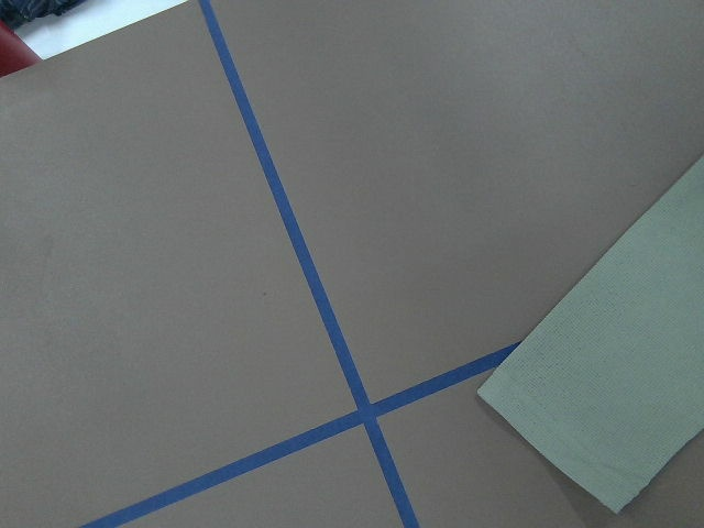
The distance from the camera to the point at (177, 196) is 42.4 centimetres.
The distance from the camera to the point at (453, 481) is 35.7 centimetres.
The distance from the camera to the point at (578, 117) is 41.4 centimetres.
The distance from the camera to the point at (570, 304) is 37.8 centimetres.
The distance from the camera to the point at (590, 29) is 43.2 centimetres.
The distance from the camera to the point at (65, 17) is 63.6 centimetres.
